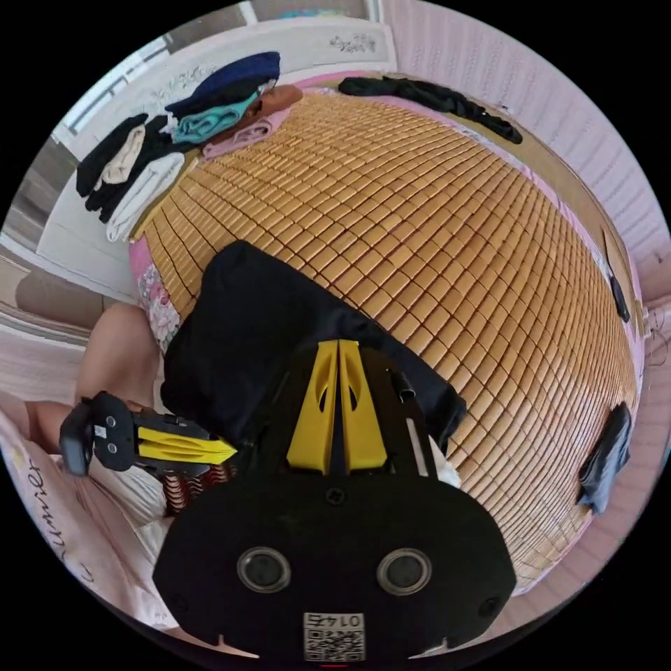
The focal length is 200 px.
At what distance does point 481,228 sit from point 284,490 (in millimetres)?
434

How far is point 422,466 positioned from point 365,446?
0.069 ft

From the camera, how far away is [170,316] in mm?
317

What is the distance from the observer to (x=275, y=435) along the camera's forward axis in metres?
0.066

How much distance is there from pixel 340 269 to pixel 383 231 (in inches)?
3.88

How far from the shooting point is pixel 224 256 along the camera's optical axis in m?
0.299

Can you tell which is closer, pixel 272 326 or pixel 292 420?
pixel 292 420

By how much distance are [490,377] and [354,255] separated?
0.267 meters

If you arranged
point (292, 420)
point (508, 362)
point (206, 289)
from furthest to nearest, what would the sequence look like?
point (206, 289) → point (508, 362) → point (292, 420)

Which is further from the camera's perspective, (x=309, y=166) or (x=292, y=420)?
(x=309, y=166)

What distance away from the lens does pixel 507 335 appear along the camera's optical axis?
0.760 feet

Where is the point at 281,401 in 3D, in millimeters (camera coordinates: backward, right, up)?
(-79, -21, -25)

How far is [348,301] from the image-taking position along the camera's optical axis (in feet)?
0.869

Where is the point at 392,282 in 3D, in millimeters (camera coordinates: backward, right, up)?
(-263, 84, 83)

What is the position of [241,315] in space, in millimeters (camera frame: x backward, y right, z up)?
(-278, -138, 40)

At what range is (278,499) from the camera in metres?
0.043

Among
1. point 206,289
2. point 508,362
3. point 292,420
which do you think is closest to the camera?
point 292,420

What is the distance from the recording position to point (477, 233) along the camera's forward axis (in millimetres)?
262

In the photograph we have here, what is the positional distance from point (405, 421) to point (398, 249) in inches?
10.71

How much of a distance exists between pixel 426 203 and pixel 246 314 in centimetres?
36.2

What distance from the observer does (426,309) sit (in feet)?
0.826

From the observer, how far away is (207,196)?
35.0 cm

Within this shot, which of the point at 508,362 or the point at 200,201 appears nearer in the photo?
the point at 508,362
